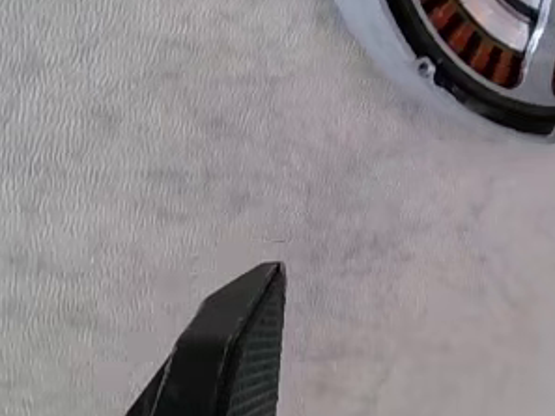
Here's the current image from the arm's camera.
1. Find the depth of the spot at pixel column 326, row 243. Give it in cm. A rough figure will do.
16 centimeters.
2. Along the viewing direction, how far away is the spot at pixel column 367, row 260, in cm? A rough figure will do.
17 centimeters.
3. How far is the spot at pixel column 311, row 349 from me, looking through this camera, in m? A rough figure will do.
0.17 meters.
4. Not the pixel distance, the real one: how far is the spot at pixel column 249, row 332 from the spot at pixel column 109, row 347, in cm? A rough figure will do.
7 centimeters.
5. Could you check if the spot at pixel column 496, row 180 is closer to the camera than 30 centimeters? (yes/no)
Yes.
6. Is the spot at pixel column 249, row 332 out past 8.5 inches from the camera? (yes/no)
No.
